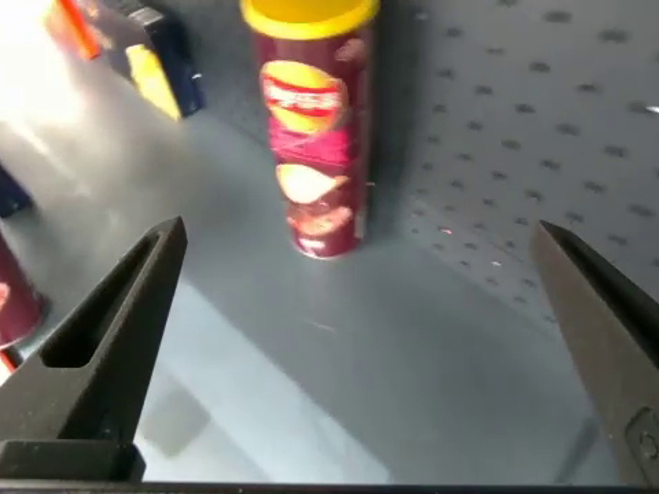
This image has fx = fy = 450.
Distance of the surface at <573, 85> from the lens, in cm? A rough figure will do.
21 cm
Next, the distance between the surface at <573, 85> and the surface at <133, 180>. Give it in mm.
394 mm
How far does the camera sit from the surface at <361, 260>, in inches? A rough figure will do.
15 in
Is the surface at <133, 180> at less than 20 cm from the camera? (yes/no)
no
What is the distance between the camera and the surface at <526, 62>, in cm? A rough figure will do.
22 cm
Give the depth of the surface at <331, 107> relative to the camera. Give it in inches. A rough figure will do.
10 in
